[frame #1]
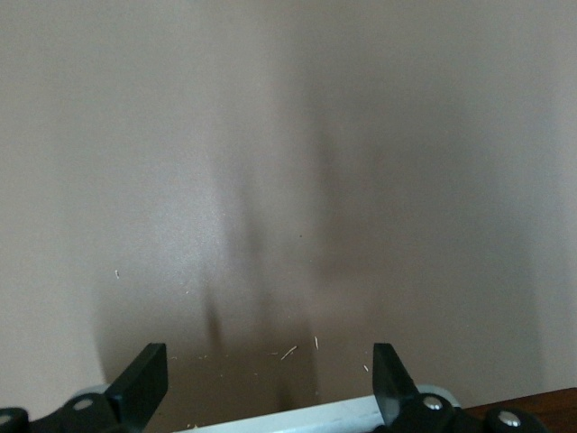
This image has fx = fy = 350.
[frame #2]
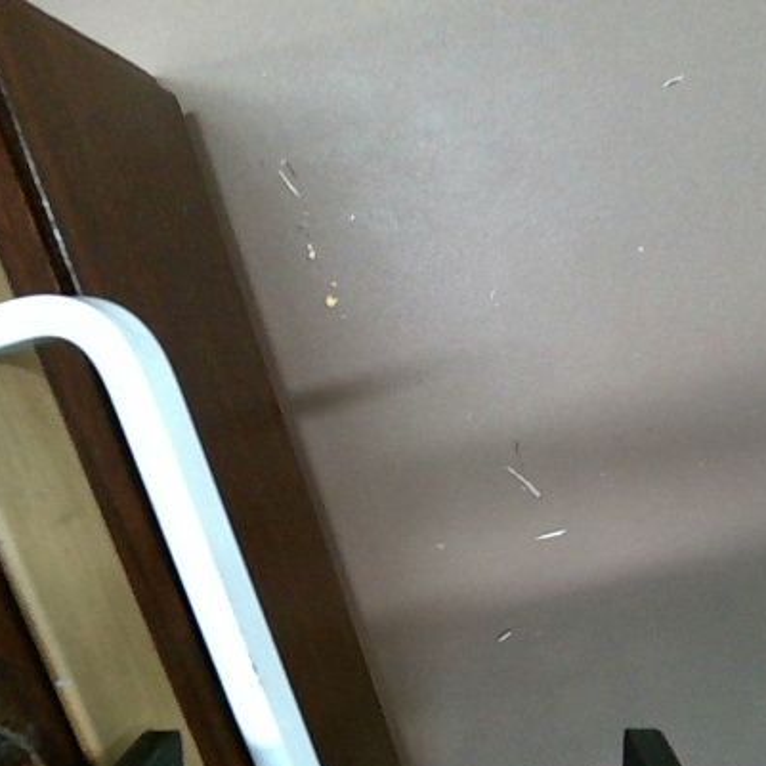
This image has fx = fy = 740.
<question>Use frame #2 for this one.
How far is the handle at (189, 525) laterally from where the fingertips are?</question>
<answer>Left 4 cm</answer>
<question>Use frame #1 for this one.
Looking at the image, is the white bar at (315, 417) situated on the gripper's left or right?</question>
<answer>Right</answer>
